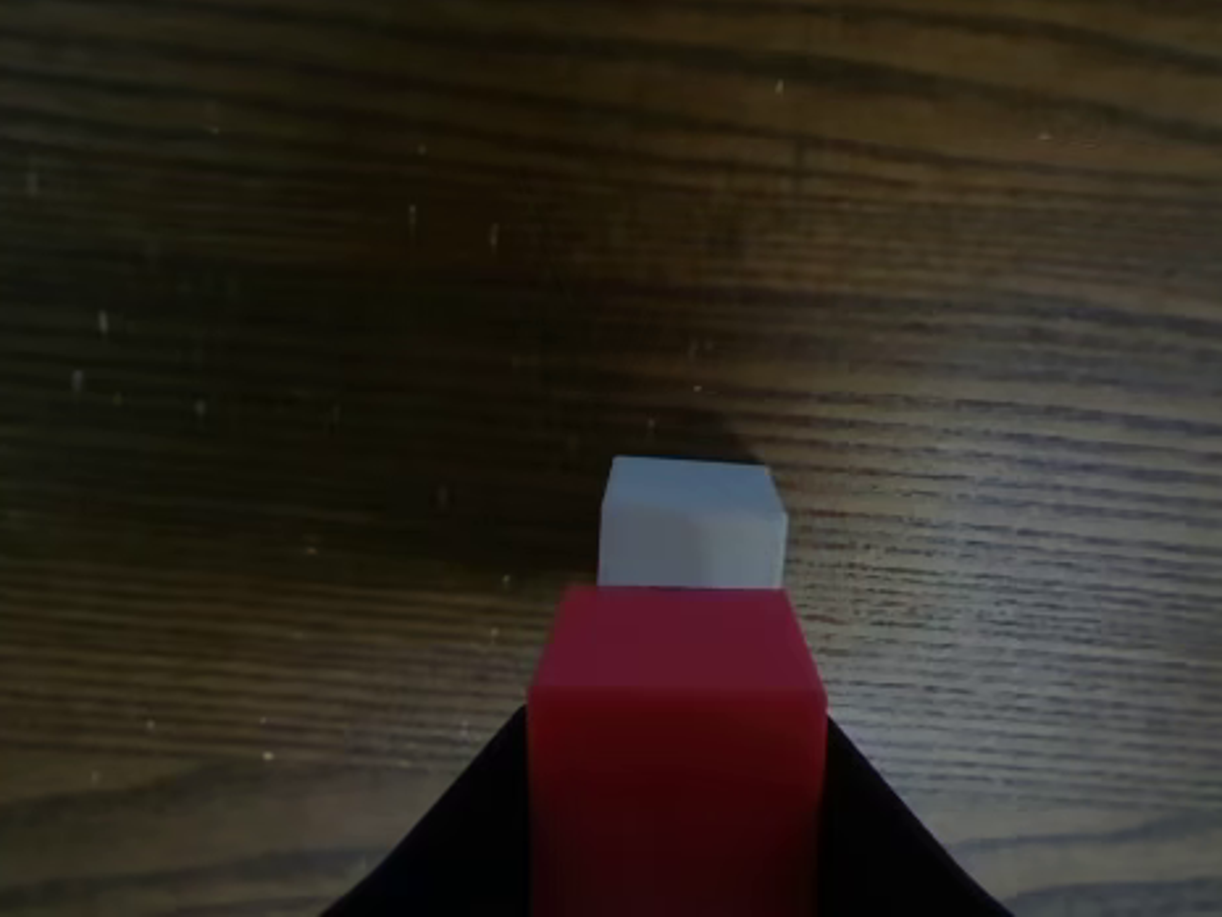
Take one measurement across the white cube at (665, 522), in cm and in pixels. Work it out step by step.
Physical size ≈ 2.6 cm
Endpoints: (600, 519), (786, 528)
Size in pixels = √((786 - 600)² + (528 - 519)²) = 186 px
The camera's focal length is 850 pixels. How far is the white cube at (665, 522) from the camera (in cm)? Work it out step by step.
Depth = focal length · physical size / size in pixels = 850 · 2.6 / 186 = 11.9 cm
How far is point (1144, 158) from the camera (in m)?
0.131
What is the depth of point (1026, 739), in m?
0.153
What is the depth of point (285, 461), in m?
0.142
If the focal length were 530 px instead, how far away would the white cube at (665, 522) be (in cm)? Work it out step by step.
Depth = focal length · physical size / size in pixels = 530 · 2.6 / 186 = 7.4 cm
